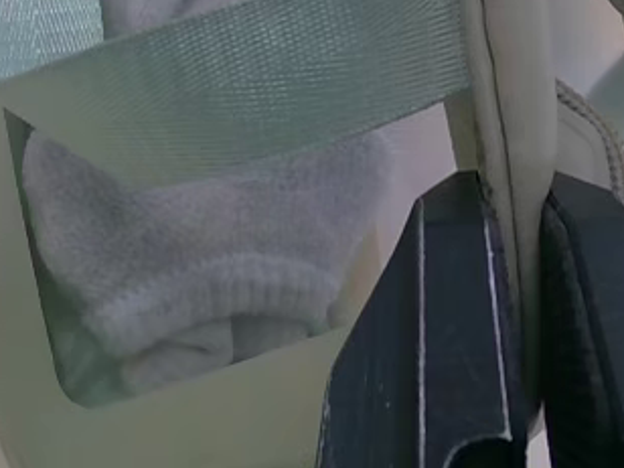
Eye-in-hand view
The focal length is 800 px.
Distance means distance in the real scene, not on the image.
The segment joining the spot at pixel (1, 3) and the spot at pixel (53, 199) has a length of 44 mm.
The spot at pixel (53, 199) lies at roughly 164 mm from the camera.
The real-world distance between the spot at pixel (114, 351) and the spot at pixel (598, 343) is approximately 115 mm.
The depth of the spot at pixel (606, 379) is 62 mm.
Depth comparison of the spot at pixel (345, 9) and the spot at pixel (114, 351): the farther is the spot at pixel (114, 351).
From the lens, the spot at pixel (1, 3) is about 131 mm away.
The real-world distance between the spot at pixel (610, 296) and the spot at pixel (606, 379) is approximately 8 mm.
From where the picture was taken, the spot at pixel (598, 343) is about 64 mm away.
